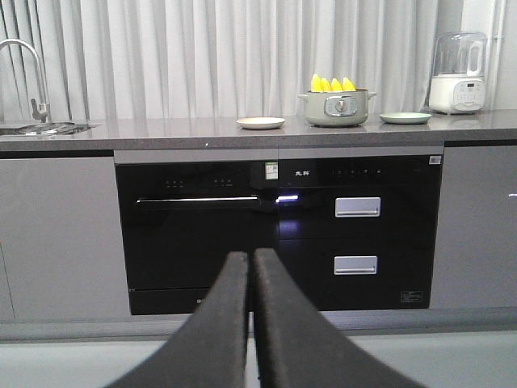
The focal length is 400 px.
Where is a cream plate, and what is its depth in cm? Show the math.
Pixel: (261, 123)
Endpoints: (237, 123), (283, 123)
Size in the image = 283 - 237 = 46 px
True size ≈ 18.2 cm
Depth = focal length × true size / size in the image = 400 × 18.2 / 46 = 158.3 cm
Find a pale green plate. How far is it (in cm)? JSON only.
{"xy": [405, 118], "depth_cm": 153.1}
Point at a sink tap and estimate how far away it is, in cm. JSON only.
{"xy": [43, 107], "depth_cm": 180.3}
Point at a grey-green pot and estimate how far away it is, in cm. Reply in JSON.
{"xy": [337, 108], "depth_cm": 147.1}
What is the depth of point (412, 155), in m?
1.43
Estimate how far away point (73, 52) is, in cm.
193.3
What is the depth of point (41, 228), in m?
1.47
